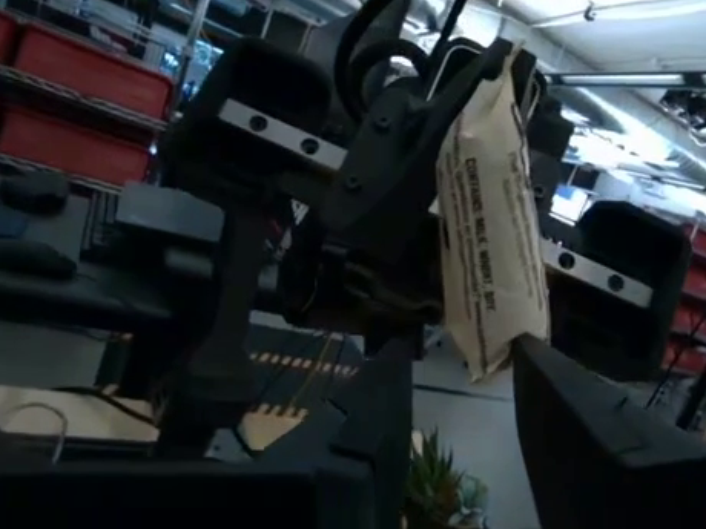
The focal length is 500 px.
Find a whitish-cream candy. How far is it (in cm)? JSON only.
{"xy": [491, 223], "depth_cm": 11.9}
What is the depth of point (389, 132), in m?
0.166
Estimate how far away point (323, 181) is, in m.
0.188
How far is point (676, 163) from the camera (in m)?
5.260
